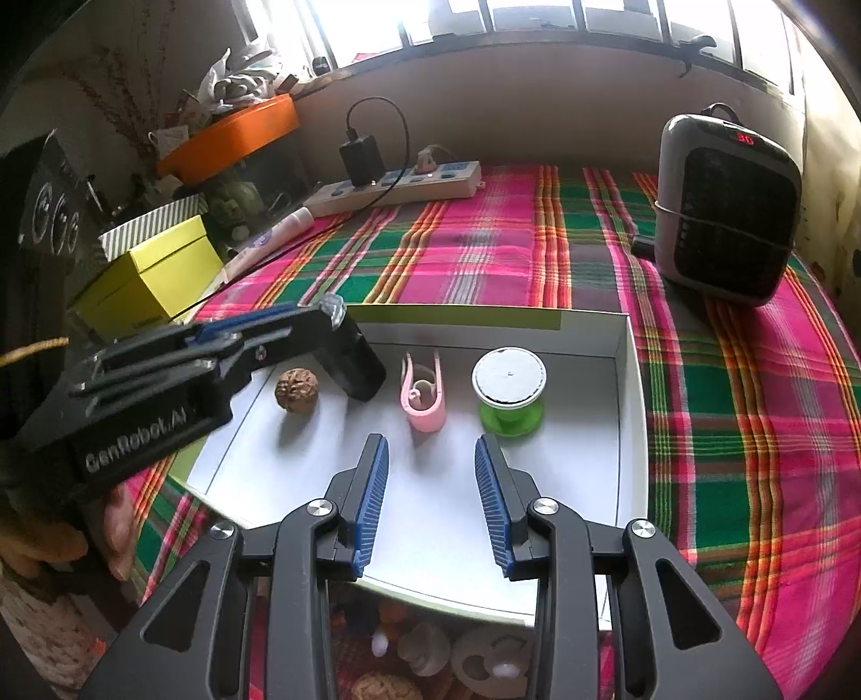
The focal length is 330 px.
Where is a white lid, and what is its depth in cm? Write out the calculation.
Pixel: (509, 377)
Endpoints: (472, 378), (546, 378)
Span in the image = 546 − 472 = 74 px
Real span ≈ 3.4 cm
Distance from the camera = focal length × real span / span in the image = 330 × 3.4 / 74 = 15.2 cm
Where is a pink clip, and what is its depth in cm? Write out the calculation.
Pixel: (423, 397)
Endpoints: (400, 394), (443, 389)
Span in the image = √((443 − 400)² + (394 − 389)²) = 43 px
Real span ≈ 2.3 cm
Distance from the camera = focal length × real span / span in the image = 330 × 2.3 / 43 = 17.7 cm
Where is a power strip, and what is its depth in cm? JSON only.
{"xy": [452, 181], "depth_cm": 35.0}
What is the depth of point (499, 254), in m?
0.267
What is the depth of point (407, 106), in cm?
42.4
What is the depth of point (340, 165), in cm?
53.1
